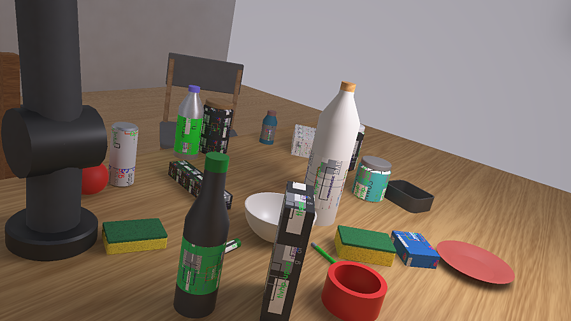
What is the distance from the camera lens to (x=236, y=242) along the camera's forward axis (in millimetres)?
758

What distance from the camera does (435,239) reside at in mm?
974

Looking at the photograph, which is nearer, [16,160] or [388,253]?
[16,160]

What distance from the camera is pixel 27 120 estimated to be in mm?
565

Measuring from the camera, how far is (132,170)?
0.91 meters

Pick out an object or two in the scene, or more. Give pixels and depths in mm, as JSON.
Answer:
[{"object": "sponge", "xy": [133, 235], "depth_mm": 692}, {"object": "bottle", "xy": [204, 242], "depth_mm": 542}]

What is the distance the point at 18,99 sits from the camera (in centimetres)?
220.4

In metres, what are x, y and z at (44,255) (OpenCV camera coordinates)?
(-0.357, 0.142, 0.624)

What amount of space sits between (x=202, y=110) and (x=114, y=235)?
0.50m

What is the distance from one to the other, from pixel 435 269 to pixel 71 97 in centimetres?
72.4

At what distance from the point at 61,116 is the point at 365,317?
534 mm

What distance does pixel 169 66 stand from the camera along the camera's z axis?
2305 millimetres

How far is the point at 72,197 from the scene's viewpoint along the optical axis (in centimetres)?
64.6

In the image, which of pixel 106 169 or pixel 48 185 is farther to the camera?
pixel 106 169

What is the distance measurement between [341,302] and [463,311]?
0.24 meters

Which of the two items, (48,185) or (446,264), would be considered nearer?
(48,185)

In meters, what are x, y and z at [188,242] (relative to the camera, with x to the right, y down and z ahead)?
(-0.126, 0.108, 0.548)

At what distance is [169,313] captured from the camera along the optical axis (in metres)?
0.58
